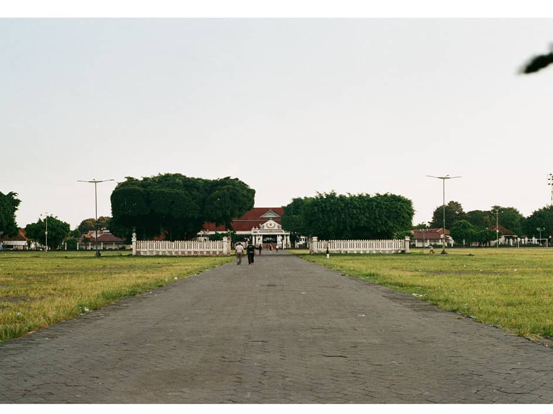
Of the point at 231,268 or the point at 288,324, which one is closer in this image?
the point at 288,324

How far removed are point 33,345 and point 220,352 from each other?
8.43 feet

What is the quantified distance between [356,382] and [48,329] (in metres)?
5.65

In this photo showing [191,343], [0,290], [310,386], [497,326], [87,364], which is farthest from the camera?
[0,290]

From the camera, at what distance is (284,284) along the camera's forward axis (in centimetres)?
1927

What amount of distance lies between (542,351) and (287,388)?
370cm

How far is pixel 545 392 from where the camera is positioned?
5533 millimetres

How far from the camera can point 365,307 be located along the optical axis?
12.6 metres

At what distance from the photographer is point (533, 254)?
165 ft

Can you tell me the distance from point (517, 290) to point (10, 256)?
52.2 metres

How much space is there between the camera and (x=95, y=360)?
696cm

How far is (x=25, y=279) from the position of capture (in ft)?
71.5

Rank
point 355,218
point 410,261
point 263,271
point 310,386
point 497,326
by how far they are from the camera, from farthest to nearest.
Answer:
point 355,218 > point 410,261 > point 263,271 > point 497,326 > point 310,386

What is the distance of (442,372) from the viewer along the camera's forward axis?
20.7 ft

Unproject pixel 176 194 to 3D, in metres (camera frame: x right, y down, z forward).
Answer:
(-9.43, -1.22, 57.78)

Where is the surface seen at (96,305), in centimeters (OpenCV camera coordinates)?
(-376, 205, 1273)

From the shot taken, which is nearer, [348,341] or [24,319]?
[348,341]

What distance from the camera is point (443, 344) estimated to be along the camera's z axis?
812 cm

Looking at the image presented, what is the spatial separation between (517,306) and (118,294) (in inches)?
367

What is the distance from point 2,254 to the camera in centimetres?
6287

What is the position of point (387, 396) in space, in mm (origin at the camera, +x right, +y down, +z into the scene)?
(972, 1663, 5368)

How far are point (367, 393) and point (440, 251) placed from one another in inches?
2462

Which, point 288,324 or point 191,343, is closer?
point 191,343
